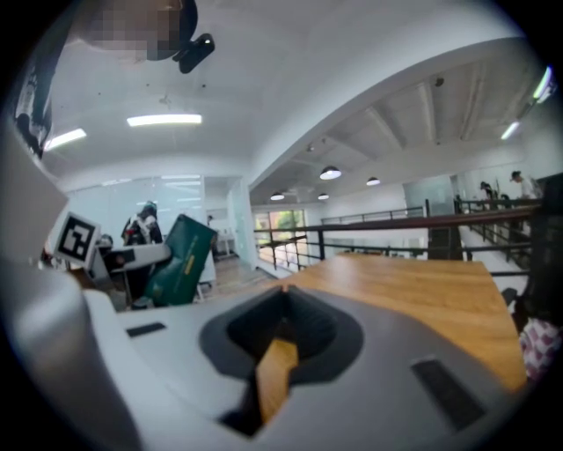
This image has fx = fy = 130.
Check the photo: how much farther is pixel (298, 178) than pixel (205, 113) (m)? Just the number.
4.77
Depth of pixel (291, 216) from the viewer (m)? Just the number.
8.04
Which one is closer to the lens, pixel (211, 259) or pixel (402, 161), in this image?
pixel (211, 259)
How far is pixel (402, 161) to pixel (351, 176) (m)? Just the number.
2.64
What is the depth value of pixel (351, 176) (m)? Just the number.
6.46
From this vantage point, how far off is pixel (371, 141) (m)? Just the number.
4.02
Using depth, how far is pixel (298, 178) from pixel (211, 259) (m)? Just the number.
5.84
